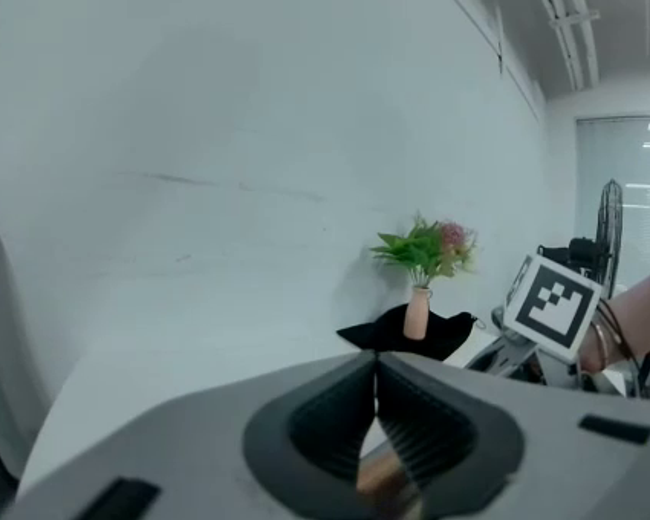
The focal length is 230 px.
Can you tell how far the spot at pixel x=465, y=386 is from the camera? 6.8 centimeters
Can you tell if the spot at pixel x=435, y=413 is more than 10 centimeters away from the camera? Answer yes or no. no
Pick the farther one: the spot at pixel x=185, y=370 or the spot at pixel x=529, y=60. the spot at pixel x=529, y=60
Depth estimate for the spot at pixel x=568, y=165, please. 134.6 centimeters
